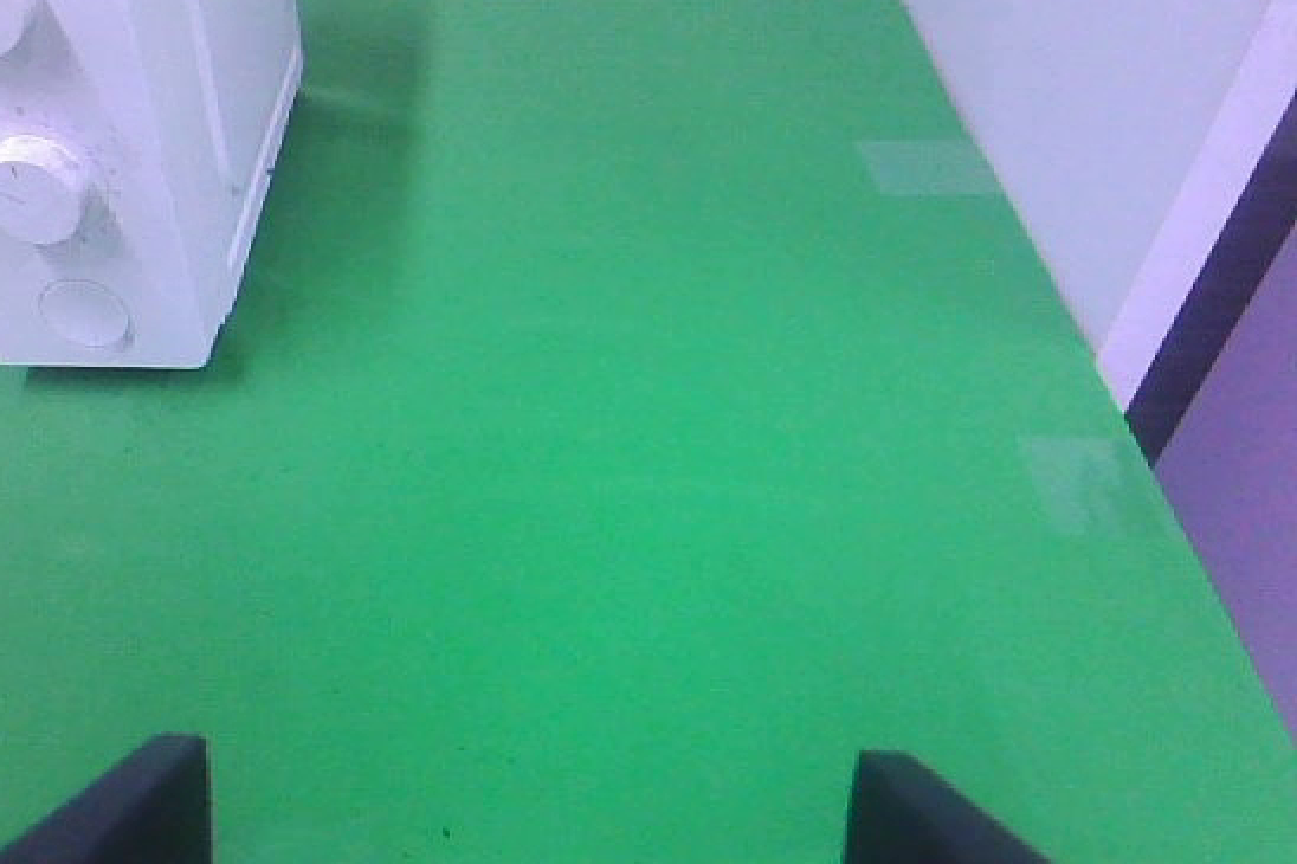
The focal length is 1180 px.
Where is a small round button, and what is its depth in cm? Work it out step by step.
Location: (84, 313)
Edges: (43, 314), (128, 314)
Size in pixels = 128 - 43 = 85 px
Actual size ≈ 3.4 cm
Distance from the camera = focal length * actual size / size in pixels = 1180 * 3.4 / 85 = 47.2 cm
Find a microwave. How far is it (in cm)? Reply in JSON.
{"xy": [36, 164], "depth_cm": 42.5}
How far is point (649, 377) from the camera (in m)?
0.547
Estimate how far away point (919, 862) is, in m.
0.109
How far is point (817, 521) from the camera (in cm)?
49.4
